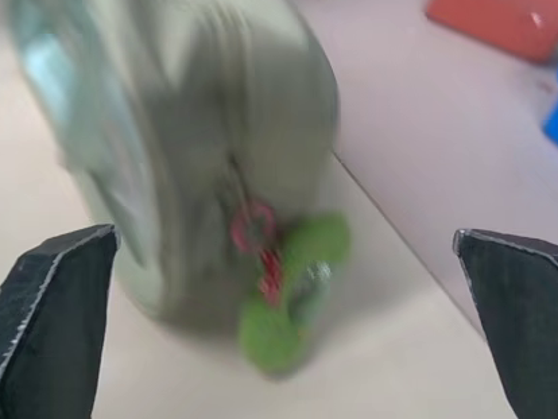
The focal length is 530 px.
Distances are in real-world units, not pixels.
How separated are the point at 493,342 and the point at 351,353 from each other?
0.641ft

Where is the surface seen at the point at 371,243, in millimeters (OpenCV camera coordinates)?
(56, 20, 330)

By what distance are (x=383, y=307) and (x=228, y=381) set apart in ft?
0.321

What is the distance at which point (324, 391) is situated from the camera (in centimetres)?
26.8

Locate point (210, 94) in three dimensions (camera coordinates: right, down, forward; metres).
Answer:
(-0.023, -0.038, 0.177)

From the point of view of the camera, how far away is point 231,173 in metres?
0.203

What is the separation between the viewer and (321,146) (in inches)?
8.50

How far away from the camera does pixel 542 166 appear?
403 millimetres

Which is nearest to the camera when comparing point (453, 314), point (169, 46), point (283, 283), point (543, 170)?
point (169, 46)

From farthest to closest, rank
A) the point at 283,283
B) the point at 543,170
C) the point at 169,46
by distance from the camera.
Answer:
1. the point at 543,170
2. the point at 283,283
3. the point at 169,46

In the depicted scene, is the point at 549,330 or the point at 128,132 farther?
the point at 128,132

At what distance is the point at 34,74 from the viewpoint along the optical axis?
12.00 inches

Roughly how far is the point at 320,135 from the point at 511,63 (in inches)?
13.42

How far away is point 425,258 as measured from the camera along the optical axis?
33.2cm

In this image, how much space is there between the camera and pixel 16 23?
30.5 centimetres

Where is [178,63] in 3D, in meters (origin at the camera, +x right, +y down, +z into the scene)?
(-0.032, -0.046, 0.166)

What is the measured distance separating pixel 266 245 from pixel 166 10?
0.110 metres

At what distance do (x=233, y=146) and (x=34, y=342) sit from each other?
0.452 feet

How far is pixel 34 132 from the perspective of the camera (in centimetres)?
33.3

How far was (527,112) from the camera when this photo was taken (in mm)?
438

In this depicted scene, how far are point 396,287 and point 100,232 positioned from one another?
24.4cm

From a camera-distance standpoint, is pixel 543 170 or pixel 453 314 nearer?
pixel 453 314

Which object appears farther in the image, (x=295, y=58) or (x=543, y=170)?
(x=543, y=170)
